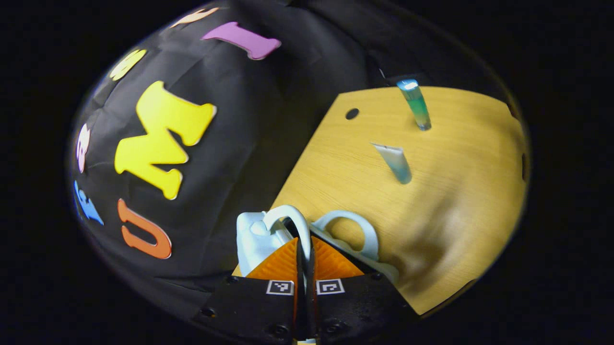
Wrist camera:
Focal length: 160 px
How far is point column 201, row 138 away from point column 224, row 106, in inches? Straight line: 3.7 in.
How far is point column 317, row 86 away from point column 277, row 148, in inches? Straight line: 9.9 in.
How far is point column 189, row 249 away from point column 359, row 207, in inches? Straight line: 19.0 in.
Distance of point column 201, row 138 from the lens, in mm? Around 260 mm.
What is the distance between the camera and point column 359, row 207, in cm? 26.6 cm or so.
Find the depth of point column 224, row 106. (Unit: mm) I'd say 265 mm.
